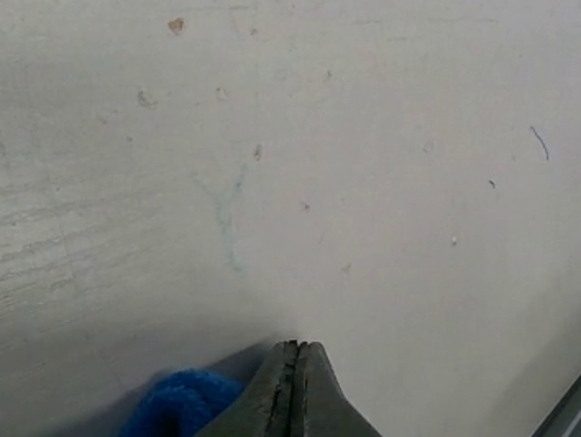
L/R offset from the gripper to the blue towel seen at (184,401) (centimeters)	left by 2
